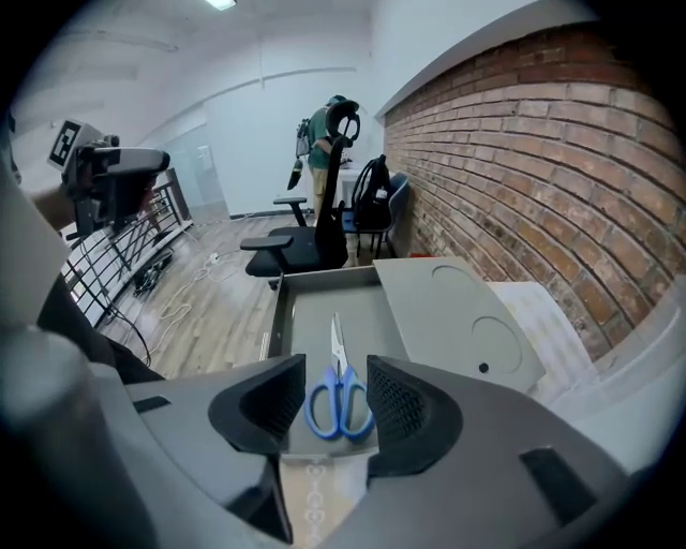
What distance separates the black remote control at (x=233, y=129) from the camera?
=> I can't tell, because I don't see any black remote control.
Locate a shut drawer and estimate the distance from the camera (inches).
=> No shut drawer in view, so I can't say.
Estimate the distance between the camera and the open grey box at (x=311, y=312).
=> 9.5 inches.
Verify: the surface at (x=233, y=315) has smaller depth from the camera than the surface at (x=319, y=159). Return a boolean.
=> True
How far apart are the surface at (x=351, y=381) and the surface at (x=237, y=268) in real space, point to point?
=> 70.2 inches.
